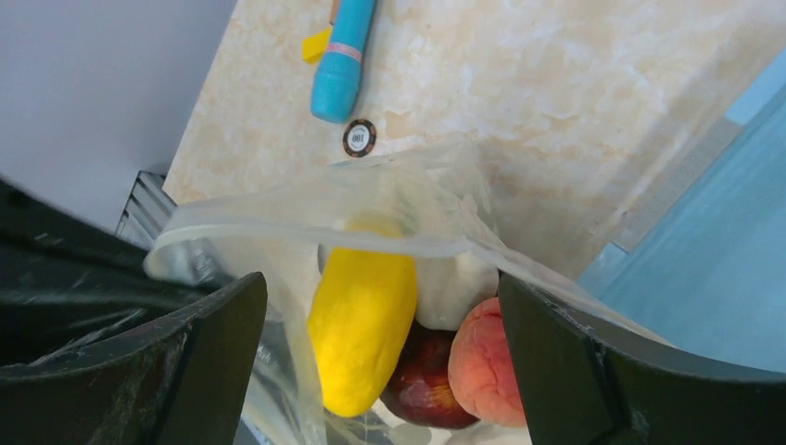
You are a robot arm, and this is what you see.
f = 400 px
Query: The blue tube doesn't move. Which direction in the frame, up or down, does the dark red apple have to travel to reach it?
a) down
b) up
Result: b
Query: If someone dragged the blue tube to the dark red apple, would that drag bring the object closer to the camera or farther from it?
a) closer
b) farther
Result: a
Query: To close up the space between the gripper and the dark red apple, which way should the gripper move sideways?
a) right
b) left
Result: a
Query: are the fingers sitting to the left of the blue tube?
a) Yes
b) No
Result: b
